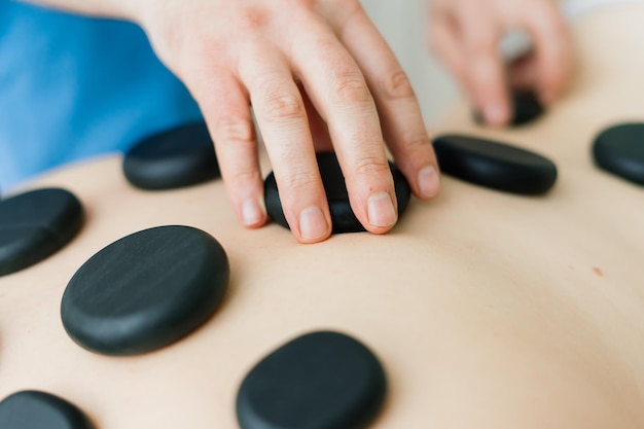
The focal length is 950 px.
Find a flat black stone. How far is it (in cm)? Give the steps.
Position in the image: (145, 291)
Edges: (65, 328), (225, 254)
Span in the image = √((225 − 65)² + (328 − 254)²) = 176 px
True span ≈ 7.3 cm
Distance = focal length × true span / span in the image = 950 × 7.3 / 176 = 39.4 cm
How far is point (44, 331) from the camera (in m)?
0.414
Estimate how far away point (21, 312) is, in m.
0.430
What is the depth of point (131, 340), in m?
0.380
